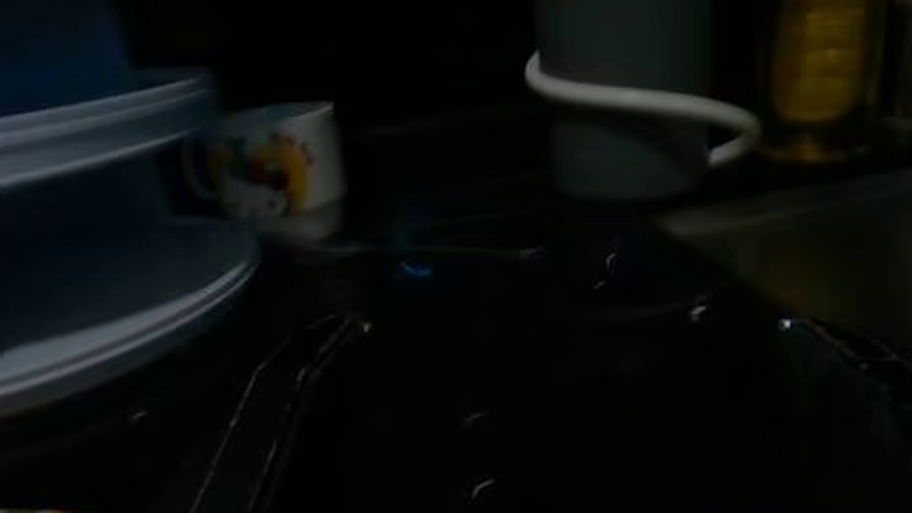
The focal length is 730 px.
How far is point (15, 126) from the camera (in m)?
0.279
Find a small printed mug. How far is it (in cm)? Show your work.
Position in the image: (278, 167)
Edges: (185, 171), (343, 171)
Size in the image = 343 - 185 = 158 px
Physical size ≈ 10.1 cm
Depth = focal length * physical size / size in the image = 730 * 10.1 / 158 = 46.7 cm
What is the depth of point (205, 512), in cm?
6.4
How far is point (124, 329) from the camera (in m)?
0.324
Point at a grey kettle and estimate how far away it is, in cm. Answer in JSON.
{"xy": [617, 9], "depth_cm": 41.8}
